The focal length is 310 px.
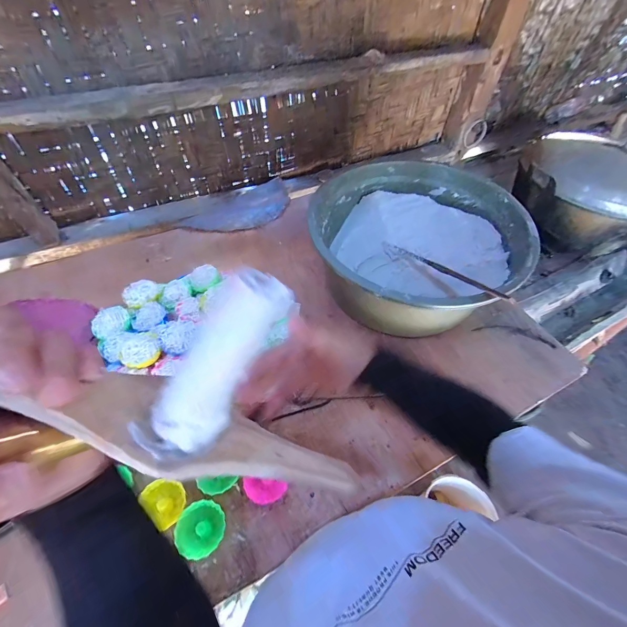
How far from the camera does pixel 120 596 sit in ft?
0.77

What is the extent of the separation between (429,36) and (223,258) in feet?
2.62

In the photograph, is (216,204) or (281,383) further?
(216,204)

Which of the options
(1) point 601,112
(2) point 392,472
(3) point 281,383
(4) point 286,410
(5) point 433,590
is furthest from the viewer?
(1) point 601,112

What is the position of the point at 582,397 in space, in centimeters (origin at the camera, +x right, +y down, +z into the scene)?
(115.9, 36.4, 132.3)

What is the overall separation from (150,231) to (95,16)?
1.388ft

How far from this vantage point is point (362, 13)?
74.5 cm

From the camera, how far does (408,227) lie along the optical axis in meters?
0.63

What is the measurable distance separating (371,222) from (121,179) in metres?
0.66

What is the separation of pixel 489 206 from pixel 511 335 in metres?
0.27

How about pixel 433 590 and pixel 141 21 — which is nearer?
pixel 433 590

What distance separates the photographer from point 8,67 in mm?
605

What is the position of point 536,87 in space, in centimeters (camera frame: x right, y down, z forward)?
(80.5, -81.4, 110.5)

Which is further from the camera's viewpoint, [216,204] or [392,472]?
[216,204]

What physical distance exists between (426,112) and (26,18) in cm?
101.1

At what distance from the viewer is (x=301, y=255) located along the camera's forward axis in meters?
0.74

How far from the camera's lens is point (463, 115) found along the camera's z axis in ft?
3.27

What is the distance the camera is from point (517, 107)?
3.747ft

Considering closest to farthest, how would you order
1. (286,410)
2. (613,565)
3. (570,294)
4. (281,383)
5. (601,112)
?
(613,565), (281,383), (286,410), (570,294), (601,112)

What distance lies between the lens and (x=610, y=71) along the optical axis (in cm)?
112.6

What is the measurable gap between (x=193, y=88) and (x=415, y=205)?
0.55 metres

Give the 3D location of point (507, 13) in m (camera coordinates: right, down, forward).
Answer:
(0.492, -0.762, 0.778)

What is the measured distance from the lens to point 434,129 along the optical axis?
1.07 metres
